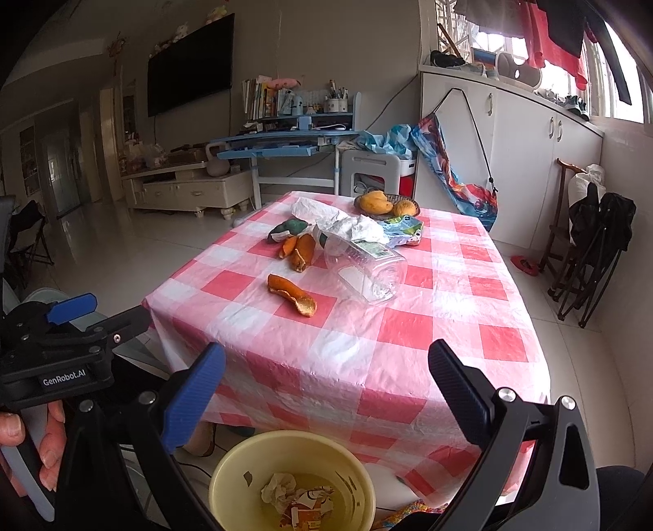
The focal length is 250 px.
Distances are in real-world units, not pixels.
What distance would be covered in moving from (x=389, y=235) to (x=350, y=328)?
159 mm

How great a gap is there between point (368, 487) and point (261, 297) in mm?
282

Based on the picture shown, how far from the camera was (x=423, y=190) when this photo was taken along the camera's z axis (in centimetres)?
122.4

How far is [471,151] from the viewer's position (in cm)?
101.5

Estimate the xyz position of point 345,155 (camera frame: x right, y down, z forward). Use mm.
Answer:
(106, -654, 1273)

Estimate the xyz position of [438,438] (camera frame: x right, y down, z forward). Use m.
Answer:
(0.121, 0.178, 0.209)

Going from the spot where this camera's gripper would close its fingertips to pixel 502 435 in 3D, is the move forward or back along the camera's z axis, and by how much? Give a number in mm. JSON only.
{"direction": "back", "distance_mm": 82}

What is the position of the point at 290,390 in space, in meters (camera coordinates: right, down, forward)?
(-0.035, 0.115, 0.230)

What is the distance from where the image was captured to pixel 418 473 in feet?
0.907

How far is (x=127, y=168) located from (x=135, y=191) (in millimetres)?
339

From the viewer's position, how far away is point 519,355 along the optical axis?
0.195 m

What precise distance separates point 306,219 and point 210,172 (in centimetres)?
138.7

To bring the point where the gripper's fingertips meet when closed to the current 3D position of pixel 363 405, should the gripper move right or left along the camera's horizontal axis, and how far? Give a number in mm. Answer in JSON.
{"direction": "right", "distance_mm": 32}

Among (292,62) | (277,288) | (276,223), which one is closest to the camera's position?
(277,288)

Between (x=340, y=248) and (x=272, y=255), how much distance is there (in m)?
0.122

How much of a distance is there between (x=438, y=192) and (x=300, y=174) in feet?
3.008

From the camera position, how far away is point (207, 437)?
0.428 m

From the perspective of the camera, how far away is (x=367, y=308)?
10.80 inches

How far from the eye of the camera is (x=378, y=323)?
0.837 ft

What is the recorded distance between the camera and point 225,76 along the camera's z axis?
1336 mm

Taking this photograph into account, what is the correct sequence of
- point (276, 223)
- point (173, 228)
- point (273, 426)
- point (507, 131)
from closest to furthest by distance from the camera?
1. point (273, 426)
2. point (276, 223)
3. point (507, 131)
4. point (173, 228)

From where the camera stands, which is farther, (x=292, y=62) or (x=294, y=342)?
(x=292, y=62)

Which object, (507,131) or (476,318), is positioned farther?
(507,131)

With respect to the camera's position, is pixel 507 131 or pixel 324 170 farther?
pixel 324 170

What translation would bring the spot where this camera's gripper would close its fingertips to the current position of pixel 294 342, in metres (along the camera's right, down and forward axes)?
(-0.032, 0.028, 0.101)

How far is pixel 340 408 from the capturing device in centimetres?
22.0

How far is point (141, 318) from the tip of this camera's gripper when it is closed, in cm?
12.3
